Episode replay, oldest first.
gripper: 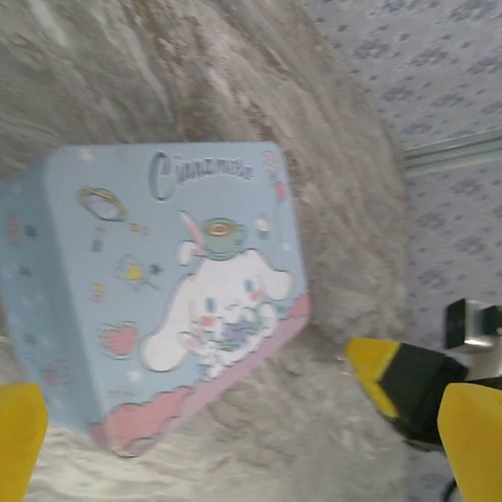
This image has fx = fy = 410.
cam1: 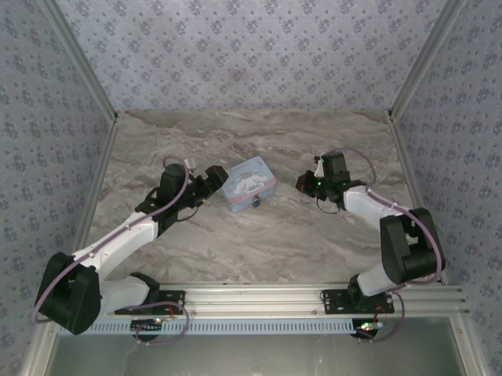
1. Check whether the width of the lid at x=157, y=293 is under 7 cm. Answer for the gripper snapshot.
no
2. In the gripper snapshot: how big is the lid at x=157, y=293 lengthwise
18 cm
